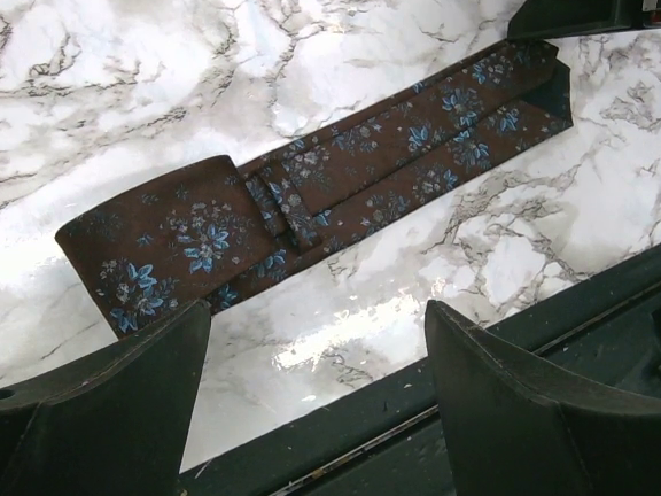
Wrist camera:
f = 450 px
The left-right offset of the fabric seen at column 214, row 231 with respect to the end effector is 4.2 cm left.
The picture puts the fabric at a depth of 18.1 cm.
